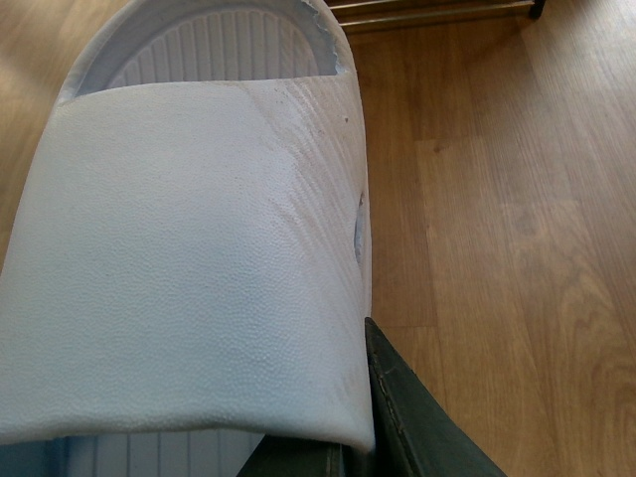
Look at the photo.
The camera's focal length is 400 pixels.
Find the depth of point (470, 92). (Unit: cm) A rough figure will do. Don't use digits.
Sixty-five centimetres
Tell me the distance between point (218, 47) and point (470, 92). (Unit: cm) A rough figure will do. Don't use digits.
Sixty-three centimetres
does the camera sit more than 100 centimetres from point (431, 89)
No
Tell me the distance from the camera to point (522, 120). (Unit: cm) A rough figure will do. Don't use digits.
Sixty centimetres
More than 17 centimetres between the camera and point (313, 70)?
No
Is the camera closer to point (541, 406) than to point (331, 457)?
No
Give me the range from the camera to point (218, 47). (Unit: cm) A rough figure will do. Don't use digits.
Eleven centimetres
What's the as-the-crow-flies distance from point (313, 70) to point (522, 120) in cm? A rough figure will do. Don't use digits.
Sixty-one centimetres
